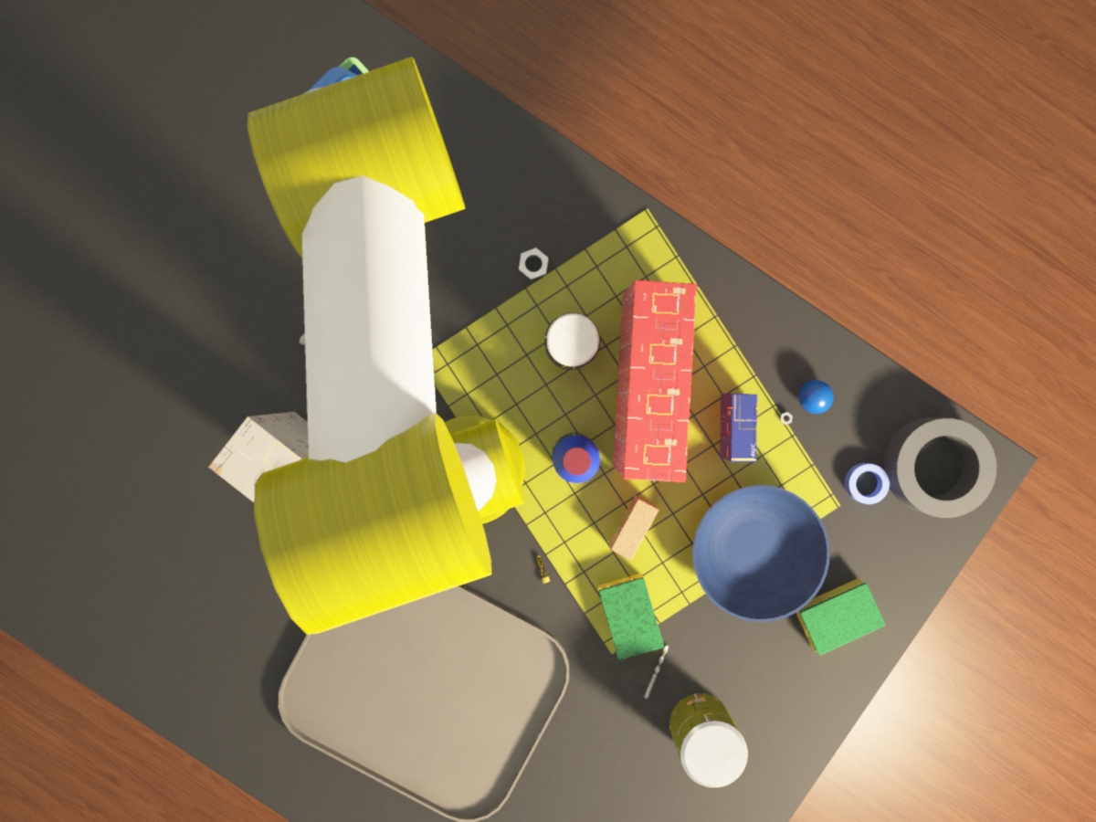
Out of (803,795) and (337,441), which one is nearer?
(337,441)

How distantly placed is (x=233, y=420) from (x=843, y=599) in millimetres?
756

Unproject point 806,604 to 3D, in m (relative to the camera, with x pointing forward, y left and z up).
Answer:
(1.180, -0.299, -0.224)

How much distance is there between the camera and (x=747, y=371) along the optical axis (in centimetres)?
122.0

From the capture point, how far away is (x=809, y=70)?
6.650 ft

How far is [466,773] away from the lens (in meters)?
1.231

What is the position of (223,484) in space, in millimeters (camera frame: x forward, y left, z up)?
(1226, 391, -88)

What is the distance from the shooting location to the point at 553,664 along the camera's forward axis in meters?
1.228

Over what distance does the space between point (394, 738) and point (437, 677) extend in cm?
9.1

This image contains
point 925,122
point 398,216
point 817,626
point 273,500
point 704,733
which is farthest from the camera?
point 925,122

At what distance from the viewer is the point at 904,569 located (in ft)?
4.032

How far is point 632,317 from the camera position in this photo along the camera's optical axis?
3.450 ft

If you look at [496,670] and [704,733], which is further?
[496,670]

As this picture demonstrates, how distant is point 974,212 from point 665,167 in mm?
625

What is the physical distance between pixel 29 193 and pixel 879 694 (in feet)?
5.737

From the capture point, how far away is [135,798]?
206.1cm

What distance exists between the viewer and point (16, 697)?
205.6cm
